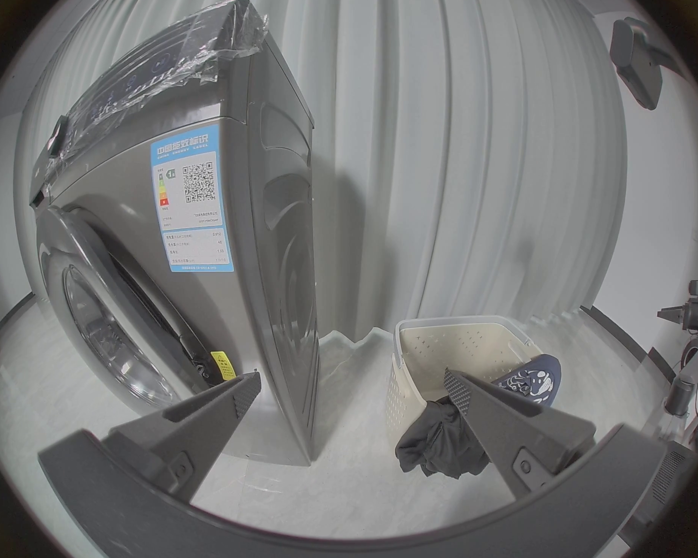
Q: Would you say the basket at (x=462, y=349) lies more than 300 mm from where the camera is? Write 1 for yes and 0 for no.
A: 1
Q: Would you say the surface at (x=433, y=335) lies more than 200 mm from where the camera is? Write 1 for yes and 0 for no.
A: 1
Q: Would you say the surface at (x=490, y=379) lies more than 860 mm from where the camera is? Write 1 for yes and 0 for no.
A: 0
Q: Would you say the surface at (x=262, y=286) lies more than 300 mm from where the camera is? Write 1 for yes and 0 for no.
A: 0
